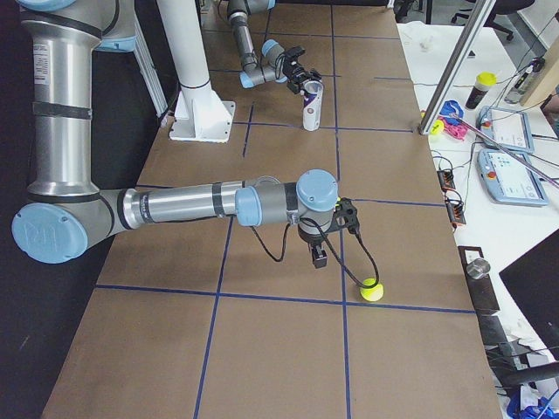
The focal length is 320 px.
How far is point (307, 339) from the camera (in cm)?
94.6
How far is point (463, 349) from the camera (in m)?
0.93
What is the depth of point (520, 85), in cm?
169.4
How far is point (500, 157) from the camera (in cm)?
145.6
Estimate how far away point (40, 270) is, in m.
0.91
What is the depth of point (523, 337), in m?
1.03
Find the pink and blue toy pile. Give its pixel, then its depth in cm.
(454, 123), 160.5 cm
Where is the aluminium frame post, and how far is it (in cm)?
(478, 24), 103.8 cm
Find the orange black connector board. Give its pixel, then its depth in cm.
(454, 204), 129.9 cm
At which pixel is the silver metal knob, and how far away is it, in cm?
(477, 269), 107.9 cm
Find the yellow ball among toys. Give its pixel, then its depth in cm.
(437, 127), 154.7 cm
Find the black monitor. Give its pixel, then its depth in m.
(530, 280), 0.897 m
